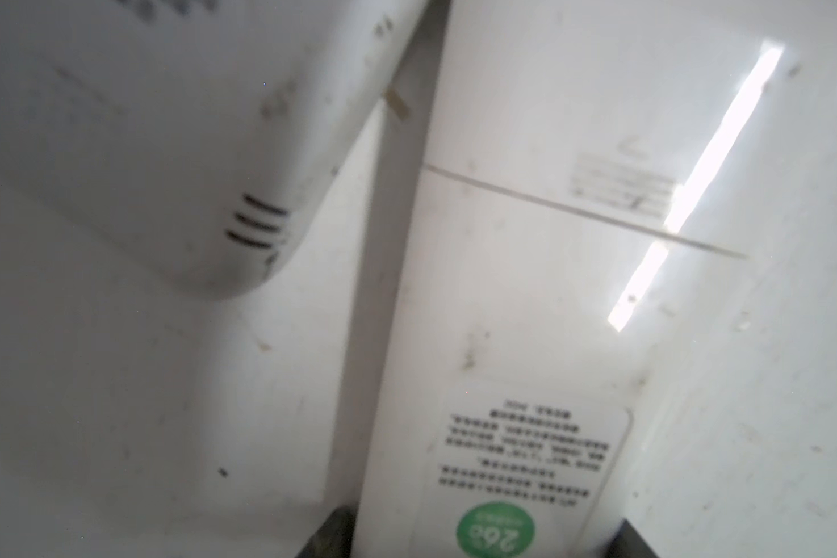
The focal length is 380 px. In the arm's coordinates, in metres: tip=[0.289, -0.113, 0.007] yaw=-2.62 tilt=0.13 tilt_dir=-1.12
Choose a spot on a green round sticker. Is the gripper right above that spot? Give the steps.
Green round sticker: pixel (493, 527)
Where the gripper would land: (467, 523)
Gap right in the image ~ 0.005 m
Gap up in the image ~ 0.015 m
Image right, in the arm's axes = (cos(yaw), sin(yaw)) = (cos(-2.62), sin(-2.62)) = (-0.867, -0.498)
Image up, in the arm's axes = (-sin(yaw), cos(yaw)) = (0.498, -0.867)
Move = gap right * image right + gap up * image up = 0.005 * (-0.867, -0.498) + 0.015 * (0.498, -0.867) = (0.003, -0.015) m
New position = tip + move = (0.289, -0.113) + (0.003, -0.015) = (0.292, -0.128) m
Length of the move = sqrt(0.003**2 + (-0.015)**2) = 0.015 m
Lined up (within 0.02 m)? 0.015 < 0.02, so yes
